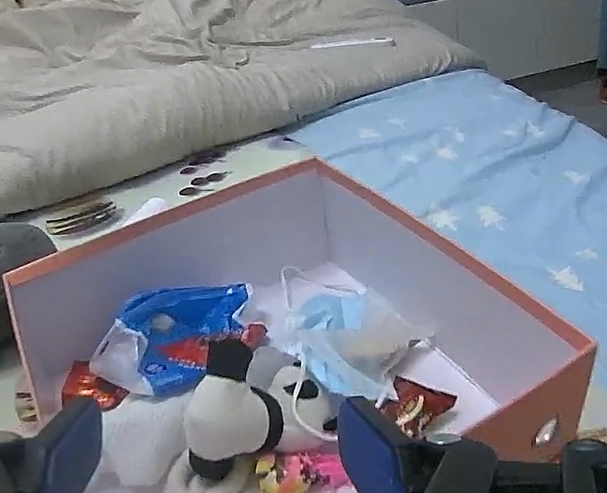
The camera is separated from the spot at (309, 397) by 0.450 m.
The actual distance between the spot at (309, 397) and the spot at (474, 364) is close to 0.137 m.
distance from the spot at (547, 86) to the spot at (237, 194) is roughly 2.088 m
The spot at (417, 69) lies at roughly 1.066 m from the camera.
